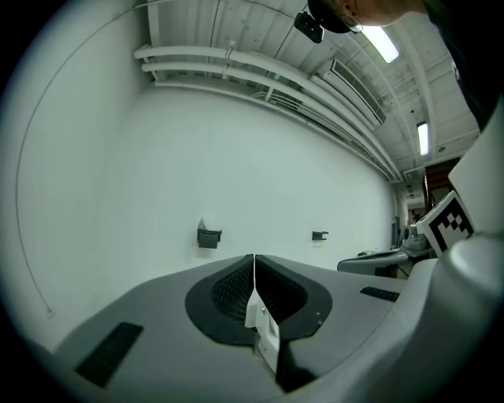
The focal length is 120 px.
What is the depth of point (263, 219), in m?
1.075
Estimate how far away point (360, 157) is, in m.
2.065
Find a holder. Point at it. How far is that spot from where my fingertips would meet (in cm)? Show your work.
Where the fingertips would meet: at (261, 254), depth ≈ 11.0 cm
Holder: at (209, 236), depth ≈ 81.0 cm
Forward = object depth - fingertip depth = 81.0 - 11.0 = 70.0 cm
Right of the fingertips ≈ -32.5 cm
Down from the fingertips ≈ 20.9 cm
Distance = sqrt(forward^2 + right^2 + down^2) = sqrt(70.0^2 + (-32.5)^2 + 20.9^2) = 80.0 cm
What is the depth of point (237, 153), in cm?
109.4
